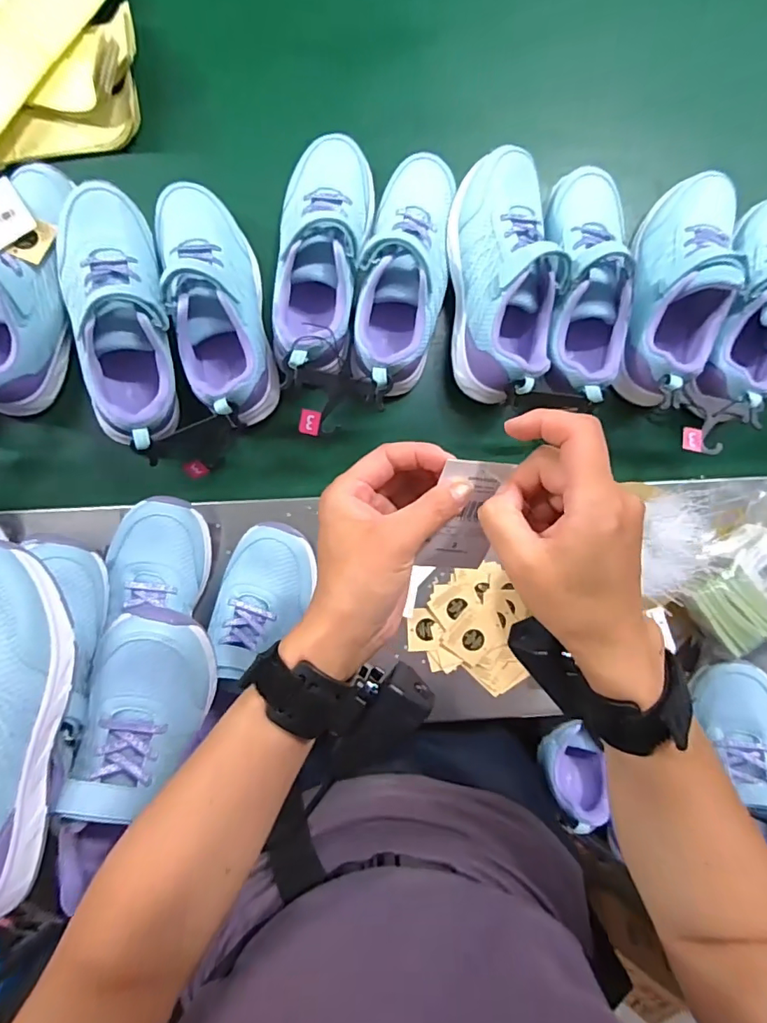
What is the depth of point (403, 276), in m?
0.466
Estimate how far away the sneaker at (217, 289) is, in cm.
49.3
